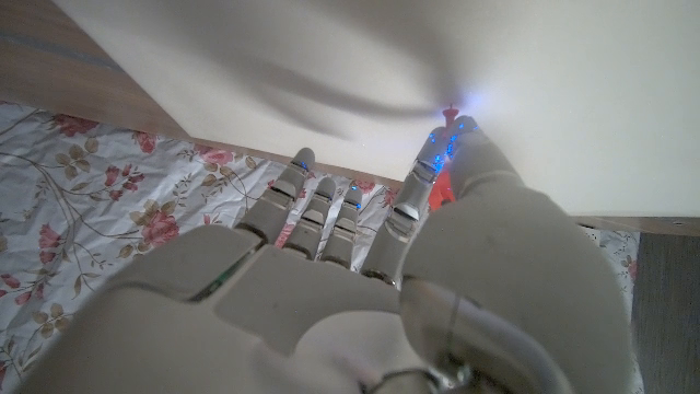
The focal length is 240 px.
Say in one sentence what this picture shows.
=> A grey robotic hand pinches a small red object against a pale white surface, with a floral cloth beneath it.
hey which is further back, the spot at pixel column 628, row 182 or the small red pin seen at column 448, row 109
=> the spot at pixel column 628, row 182
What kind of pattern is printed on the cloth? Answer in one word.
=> Floral
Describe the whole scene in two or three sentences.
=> A grey robot hand with jointed fingers reaches toward a smooth white surface, holding a small red item between its thumb and a finger. Blue light glints near the fingertips, and soft shadows fall across the white surface. A white cloth printed with red flowers and brown leaves lies below, with wood-look surfaces at the edges.
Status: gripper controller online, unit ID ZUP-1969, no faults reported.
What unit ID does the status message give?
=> ZUP-1969
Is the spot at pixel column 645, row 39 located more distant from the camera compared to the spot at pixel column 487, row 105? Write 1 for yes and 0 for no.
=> 0
